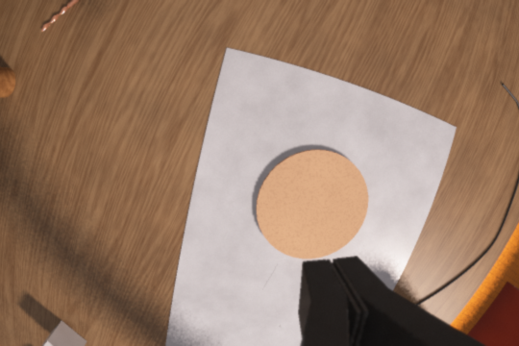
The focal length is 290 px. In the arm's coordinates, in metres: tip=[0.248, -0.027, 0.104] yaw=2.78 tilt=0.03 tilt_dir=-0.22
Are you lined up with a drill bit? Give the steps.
Drill bit: at (61, 12)
Spot straight below the gripper: (278, 177)
Offset right in the image ~ -0.195 m
Offset up in the image ~ 0.160 m
Image right, in the arm's axes = (cos(yaw), sin(yaw)) = (cos(2.78), sin(2.78)) = (-0.935, 0.354)
Image up, in the arm's axes = (-sin(yaw), cos(yaw)) = (-0.354, -0.935)
Move = offset right * image right + offset up * image up = -0.195 * (-0.935, 0.354) + 0.160 * (-0.354, -0.935) = (0.126, -0.219) m
New position = tip + move = (0.248, -0.027) + (0.126, -0.219) = (0.374, -0.246) m
Length of the move = sqrt(0.126**2 + (-0.219)**2) = 0.253 m
Lined up (within 0.02 m)? 0.253 >= 0.02, so no
